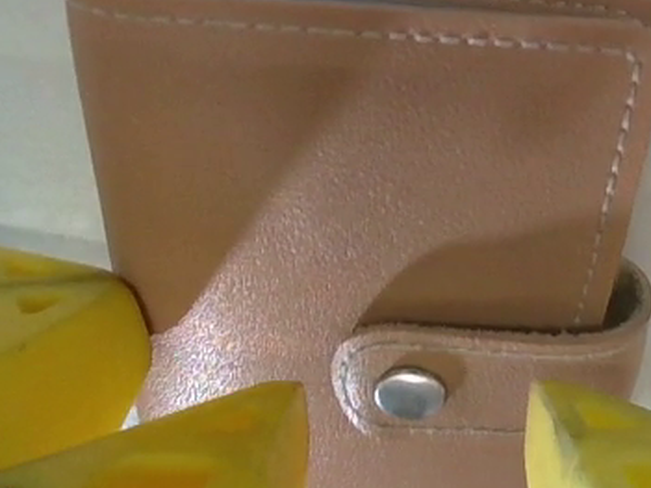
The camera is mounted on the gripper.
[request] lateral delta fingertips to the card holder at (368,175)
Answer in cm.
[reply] left 0.6
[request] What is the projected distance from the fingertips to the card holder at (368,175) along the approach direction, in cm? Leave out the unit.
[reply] 1.1
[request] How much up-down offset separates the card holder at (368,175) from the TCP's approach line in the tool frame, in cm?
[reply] up 3.0
